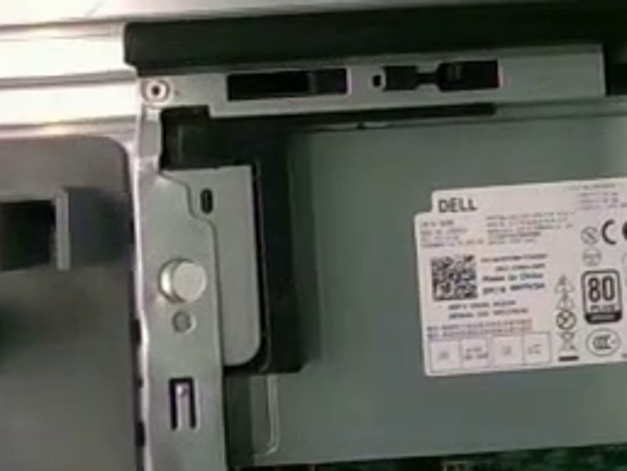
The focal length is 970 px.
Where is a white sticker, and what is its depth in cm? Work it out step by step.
Location: (606, 269)
Edges: (577, 181), (589, 361)
Size in pixels = √((589 − 577)² + (361 − 181)²) = 180 px
Actual size ≈ 4.2 cm
Distance from the camera = focal length × actual size / size in pixels = 970 × 4.2 / 180 = 22.6 cm
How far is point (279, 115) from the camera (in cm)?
21.5
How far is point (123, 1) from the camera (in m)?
0.381
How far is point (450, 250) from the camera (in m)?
0.224
